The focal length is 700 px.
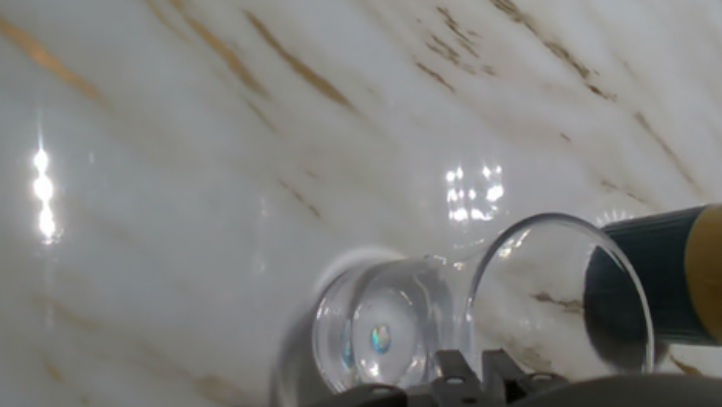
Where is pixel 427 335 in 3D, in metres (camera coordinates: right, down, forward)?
(0.035, 0.068, 0.363)

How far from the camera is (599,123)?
46.9cm

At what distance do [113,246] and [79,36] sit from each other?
0.09 meters

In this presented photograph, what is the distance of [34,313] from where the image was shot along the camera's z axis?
0.28 metres

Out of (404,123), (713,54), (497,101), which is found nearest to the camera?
(404,123)

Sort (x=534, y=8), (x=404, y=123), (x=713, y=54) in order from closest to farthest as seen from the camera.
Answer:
1. (x=404, y=123)
2. (x=534, y=8)
3. (x=713, y=54)

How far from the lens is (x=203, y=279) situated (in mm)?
314

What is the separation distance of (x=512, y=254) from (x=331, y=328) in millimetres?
129

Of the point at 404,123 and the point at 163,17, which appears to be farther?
the point at 404,123

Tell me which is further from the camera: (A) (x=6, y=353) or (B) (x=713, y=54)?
(B) (x=713, y=54)

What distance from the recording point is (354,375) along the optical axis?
34.5cm

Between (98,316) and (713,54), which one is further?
(713,54)

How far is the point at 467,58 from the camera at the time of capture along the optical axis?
1.367ft

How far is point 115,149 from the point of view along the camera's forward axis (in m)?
0.30

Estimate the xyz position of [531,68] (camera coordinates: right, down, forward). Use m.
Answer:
(0.107, -0.085, 0.443)

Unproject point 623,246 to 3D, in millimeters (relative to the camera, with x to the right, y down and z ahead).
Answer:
(158, 26, 423)

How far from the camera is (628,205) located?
18.62 inches

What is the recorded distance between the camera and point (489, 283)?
1.315ft

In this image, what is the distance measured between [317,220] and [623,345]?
0.753 ft

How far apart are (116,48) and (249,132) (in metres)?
0.07

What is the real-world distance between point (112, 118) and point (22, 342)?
9.9cm

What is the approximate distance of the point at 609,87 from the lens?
0.48m

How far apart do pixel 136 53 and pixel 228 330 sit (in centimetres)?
13.1
